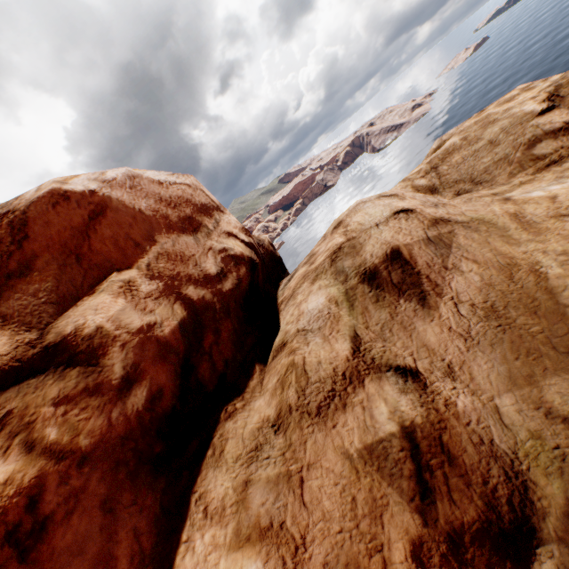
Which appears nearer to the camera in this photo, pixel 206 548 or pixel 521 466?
pixel 206 548

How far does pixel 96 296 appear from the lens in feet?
10.3

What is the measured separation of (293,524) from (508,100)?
805 centimetres

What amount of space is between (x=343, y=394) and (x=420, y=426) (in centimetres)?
75

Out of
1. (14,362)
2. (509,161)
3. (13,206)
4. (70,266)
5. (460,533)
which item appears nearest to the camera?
(460,533)

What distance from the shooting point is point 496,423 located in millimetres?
2588

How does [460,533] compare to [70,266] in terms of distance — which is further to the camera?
[70,266]

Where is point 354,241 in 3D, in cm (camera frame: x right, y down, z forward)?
(113, -70, 459)

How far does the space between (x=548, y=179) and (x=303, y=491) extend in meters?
5.06

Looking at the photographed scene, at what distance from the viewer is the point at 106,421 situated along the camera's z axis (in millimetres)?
2369

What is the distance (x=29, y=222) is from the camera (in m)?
3.47

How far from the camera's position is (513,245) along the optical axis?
3.34 metres

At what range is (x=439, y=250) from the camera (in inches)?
145

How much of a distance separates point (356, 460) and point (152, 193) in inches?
175

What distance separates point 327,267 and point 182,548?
3.64 metres

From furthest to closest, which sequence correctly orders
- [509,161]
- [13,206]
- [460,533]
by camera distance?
[509,161] > [13,206] > [460,533]

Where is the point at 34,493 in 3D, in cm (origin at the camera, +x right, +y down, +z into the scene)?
(-175, 146, 199)

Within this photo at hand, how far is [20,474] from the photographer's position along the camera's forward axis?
2029mm

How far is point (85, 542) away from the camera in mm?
2014

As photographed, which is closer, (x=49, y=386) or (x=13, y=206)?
(x=49, y=386)

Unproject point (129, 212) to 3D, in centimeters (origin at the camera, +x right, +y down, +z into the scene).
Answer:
(-213, -98, 390)

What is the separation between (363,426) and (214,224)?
383 centimetres

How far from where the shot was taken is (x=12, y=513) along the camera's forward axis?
6.22 ft
